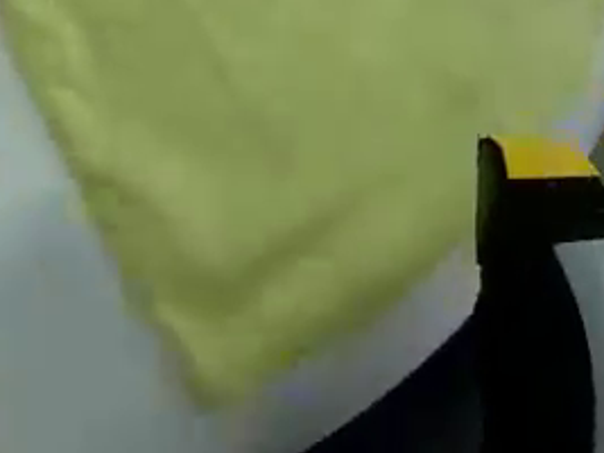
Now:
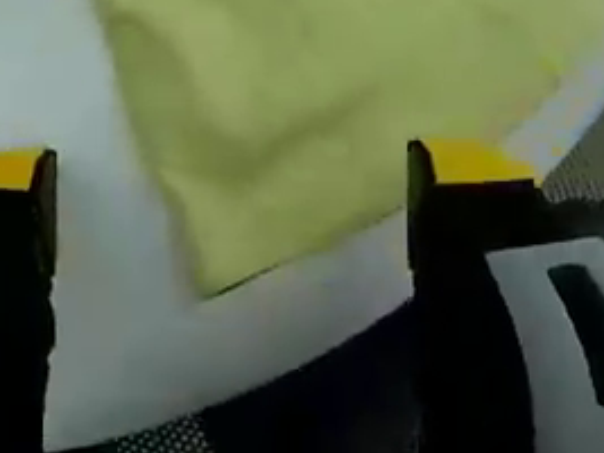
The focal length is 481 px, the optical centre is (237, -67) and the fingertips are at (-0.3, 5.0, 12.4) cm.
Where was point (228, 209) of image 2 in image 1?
[218, 337]
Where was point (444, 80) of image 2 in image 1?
[421, 172]
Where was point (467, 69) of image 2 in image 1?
[443, 155]
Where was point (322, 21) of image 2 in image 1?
[290, 141]
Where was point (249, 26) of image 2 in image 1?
[218, 160]
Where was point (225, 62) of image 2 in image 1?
[198, 199]
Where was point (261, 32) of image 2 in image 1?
[230, 165]
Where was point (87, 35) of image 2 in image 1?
[63, 192]
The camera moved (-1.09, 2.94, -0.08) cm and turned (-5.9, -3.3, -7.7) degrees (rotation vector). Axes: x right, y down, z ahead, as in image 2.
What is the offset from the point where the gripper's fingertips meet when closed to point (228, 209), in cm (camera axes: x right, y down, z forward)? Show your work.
In image 1: (218, 337)
Lens distortion: too large to triangulate
Depth: about 12.7 cm
Right of the camera: about -0.3 cm
Down from the camera: about 8.3 cm
From the fingertips = (right, down, depth) - fingertips = (-0.3, 8.3, 12.7) - (-0.3, 5.0, 12.4) = (0.0, 3.3, 0.3) cm
Would the fingertips close on that exact spot? no
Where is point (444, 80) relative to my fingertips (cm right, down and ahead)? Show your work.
In image 1: (421, 172)
Lens distortion: too large to triangulate
Depth: about 16.5 cm
Right of the camera: about 7.9 cm
Down from the camera: about 5.6 cm
From the fingertips = (right, down, depth) - fingertips = (7.9, 5.6, 16.5) - (-0.3, 5.0, 12.4) = (8.2, 0.6, 4.1) cm
Would the fingertips close on that exact spot? no
